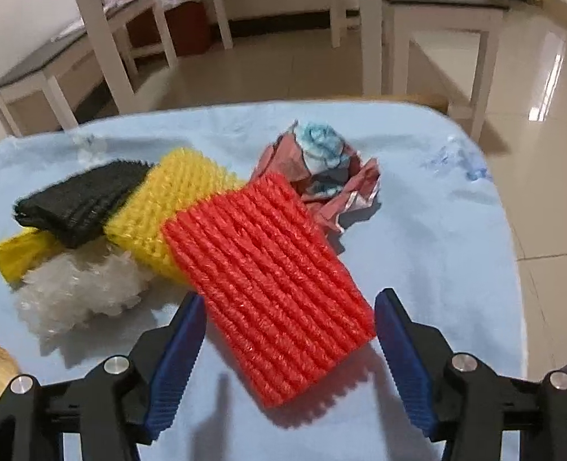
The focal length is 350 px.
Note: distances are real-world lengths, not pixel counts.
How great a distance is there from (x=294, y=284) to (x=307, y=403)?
5.2 cm

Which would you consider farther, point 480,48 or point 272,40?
point 272,40

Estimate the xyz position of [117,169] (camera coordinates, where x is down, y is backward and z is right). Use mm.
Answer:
(-39, -210, -111)

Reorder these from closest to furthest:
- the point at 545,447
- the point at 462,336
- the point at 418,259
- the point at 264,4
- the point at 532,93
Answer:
the point at 545,447 → the point at 462,336 → the point at 418,259 → the point at 532,93 → the point at 264,4

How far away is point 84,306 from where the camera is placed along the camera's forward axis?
148 millimetres

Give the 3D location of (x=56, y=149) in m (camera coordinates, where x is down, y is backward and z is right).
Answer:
(-0.077, -0.287, -0.229)

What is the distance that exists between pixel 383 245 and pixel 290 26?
1.831 meters

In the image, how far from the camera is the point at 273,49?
1.528 m

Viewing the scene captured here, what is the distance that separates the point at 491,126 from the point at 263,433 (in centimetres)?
119.9

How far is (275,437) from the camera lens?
0.126 meters

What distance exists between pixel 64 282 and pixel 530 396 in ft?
0.616

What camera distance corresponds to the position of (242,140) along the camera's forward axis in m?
0.244

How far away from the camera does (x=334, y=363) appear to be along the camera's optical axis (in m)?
0.121

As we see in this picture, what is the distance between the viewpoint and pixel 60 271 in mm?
148

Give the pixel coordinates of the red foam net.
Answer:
(267,284)

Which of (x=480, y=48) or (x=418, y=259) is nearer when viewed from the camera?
(x=418, y=259)

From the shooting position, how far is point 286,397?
11.8cm

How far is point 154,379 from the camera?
7.5 centimetres
